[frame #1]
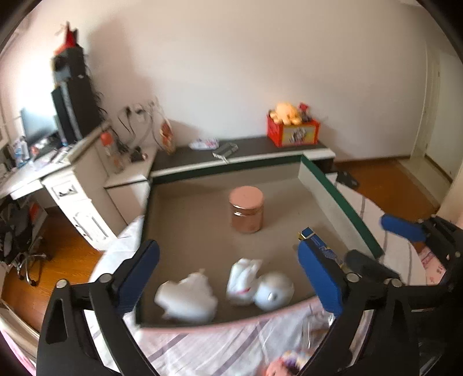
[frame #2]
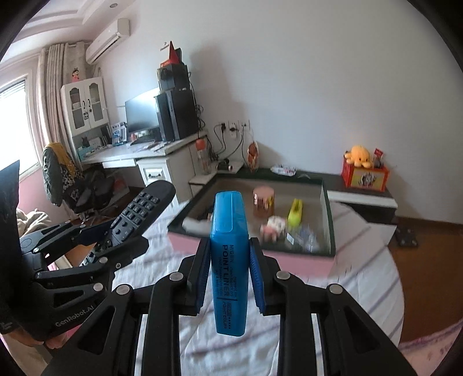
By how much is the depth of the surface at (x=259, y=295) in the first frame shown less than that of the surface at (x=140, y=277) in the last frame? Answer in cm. 12.0 cm.
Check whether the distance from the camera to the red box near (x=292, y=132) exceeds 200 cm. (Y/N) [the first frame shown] N.
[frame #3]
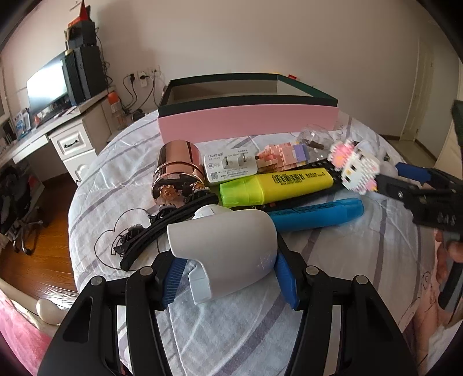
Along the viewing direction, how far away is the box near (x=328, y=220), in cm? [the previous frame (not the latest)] 26.9 cm.
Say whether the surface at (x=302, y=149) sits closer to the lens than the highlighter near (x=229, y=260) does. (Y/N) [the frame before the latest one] N.
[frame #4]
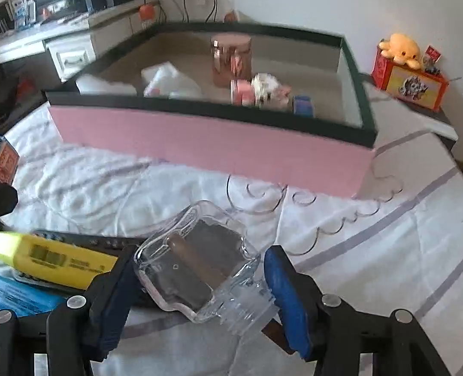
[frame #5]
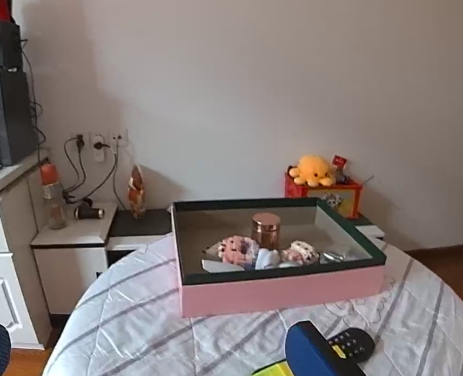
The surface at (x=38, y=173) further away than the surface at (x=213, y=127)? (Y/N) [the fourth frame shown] Y.
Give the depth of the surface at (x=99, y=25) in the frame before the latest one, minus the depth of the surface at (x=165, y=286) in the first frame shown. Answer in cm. 63.8 cm.
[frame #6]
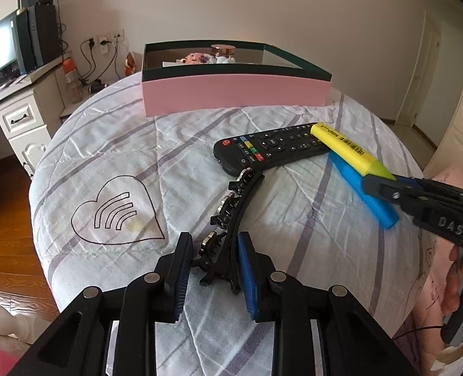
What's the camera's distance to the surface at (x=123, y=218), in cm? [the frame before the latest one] 136.8 cm.
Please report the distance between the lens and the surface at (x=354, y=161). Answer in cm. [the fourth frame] 15.7 cm.
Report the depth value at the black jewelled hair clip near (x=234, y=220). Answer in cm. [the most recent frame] 12.6 cm.
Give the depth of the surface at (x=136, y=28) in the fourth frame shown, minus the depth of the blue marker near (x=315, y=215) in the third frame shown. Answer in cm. 86.3 cm.
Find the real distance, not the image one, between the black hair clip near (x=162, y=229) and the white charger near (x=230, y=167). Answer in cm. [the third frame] 6.8 cm.
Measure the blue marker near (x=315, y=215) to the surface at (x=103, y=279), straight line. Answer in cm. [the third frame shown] 13.6 cm.
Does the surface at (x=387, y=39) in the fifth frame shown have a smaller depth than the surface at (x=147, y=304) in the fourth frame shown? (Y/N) N.
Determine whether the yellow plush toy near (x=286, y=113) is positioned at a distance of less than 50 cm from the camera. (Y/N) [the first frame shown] N.
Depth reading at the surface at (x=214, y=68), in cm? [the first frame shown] 89.7 cm.
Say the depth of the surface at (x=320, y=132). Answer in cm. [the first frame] 128.1 cm.
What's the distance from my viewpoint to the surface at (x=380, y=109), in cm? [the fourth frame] 25.9 cm.
